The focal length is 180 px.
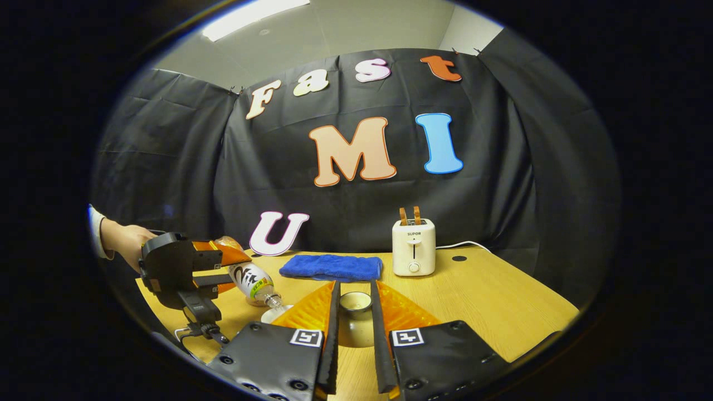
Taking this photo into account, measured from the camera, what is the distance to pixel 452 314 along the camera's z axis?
24.8 cm

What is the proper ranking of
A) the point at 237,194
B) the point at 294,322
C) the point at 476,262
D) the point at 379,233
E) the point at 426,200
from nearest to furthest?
the point at 294,322 < the point at 476,262 < the point at 426,200 < the point at 379,233 < the point at 237,194

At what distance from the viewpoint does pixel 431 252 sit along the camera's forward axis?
451mm

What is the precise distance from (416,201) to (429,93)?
0.62 metres

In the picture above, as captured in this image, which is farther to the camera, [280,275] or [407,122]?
[407,122]

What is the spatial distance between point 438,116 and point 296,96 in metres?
0.84

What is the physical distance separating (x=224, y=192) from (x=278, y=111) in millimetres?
708

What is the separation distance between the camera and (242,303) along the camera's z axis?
31.1cm

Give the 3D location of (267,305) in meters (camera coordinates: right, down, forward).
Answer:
(-0.215, 0.270, 0.320)

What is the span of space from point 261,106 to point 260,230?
981mm

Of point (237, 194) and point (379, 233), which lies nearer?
point (379, 233)

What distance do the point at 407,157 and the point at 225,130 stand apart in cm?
136.6

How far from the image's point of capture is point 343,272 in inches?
19.00

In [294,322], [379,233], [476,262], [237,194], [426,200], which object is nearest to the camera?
[294,322]

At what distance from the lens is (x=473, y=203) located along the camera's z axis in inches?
24.17

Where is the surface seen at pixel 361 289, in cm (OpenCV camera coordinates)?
(1.1, 25.5, 42.3)

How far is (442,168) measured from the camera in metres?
0.66

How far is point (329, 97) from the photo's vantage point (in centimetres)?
81.2

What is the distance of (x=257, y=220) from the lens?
0.94 m

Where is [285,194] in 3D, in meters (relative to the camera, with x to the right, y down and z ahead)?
(-0.384, -0.064, 0.892)

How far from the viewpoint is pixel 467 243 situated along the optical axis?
25.34 inches

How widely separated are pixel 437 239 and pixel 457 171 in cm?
33.5

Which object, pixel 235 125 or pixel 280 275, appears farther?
pixel 235 125
